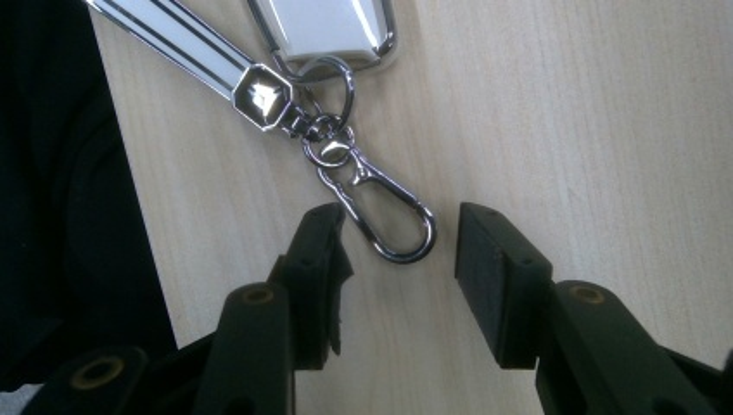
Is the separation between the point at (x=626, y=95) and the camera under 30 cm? yes
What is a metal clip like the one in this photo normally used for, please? Attaching keys or other items
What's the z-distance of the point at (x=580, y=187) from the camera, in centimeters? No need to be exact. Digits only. 11
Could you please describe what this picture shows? A dark two-fingered gripper is positioned over a light wood-grain surface, near a shiny metal clip joined by rings to a white and silver strap and a pale item with a metallic edge.
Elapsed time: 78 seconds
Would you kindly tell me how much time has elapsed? The elapsed time is 78 seconds.
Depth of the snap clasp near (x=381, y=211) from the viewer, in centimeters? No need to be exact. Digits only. 12
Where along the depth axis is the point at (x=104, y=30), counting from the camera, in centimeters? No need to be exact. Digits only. 12
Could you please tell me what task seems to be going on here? The gripper seems to be getting ready to grasp the metal clip.
